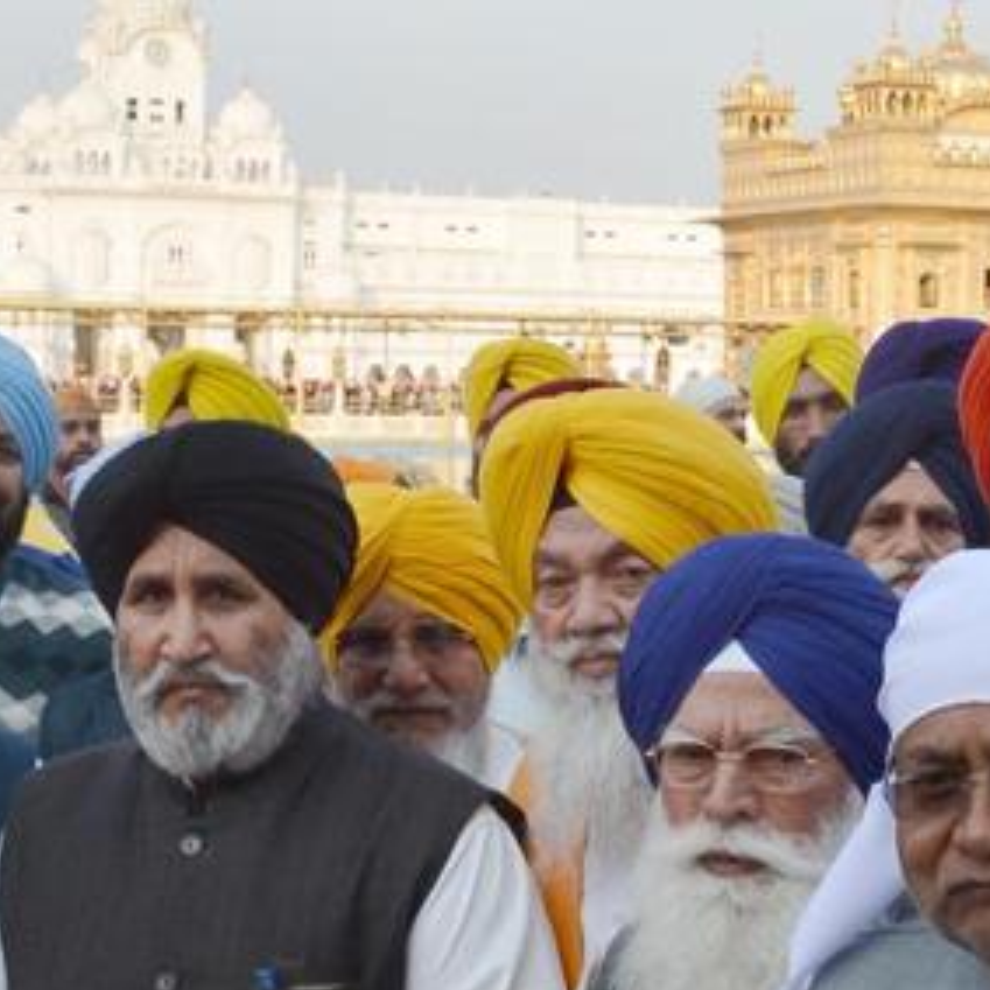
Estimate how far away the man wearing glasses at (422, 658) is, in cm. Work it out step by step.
Endpoints: (451, 490), (457, 768)
Real size: about 34.3 cm
Size in the image = sqrt((457 - 451)^2 + (768 - 490)^2) = 278 px
Focal length: about 3210 px
Distance = focal length * real size / size in the image = 3210 * 34.3 / 278 = 396.1 cm
